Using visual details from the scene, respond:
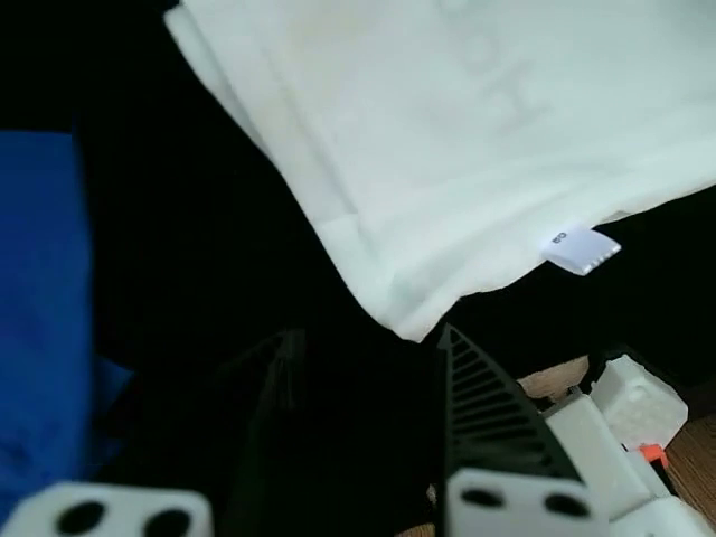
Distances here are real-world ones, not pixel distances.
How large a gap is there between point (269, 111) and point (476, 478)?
0.130 metres

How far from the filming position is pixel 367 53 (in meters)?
0.167

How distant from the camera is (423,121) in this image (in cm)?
18.2

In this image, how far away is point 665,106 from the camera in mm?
190

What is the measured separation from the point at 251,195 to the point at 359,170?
40 mm

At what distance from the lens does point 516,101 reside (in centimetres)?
18.5

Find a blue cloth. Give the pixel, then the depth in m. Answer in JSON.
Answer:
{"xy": [39, 314], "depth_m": 0.187}

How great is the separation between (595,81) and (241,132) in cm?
12.8

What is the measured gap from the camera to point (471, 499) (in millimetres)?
76

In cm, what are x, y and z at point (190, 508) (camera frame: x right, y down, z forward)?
(-2.1, 3.4, 7.1)

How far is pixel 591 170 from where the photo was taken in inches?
7.60

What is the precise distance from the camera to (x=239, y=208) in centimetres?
18.0

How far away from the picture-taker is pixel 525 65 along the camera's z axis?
17.9 centimetres

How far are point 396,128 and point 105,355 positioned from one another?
144 mm

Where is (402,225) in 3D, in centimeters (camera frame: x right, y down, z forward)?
(2.1, -1.4, 19.0)
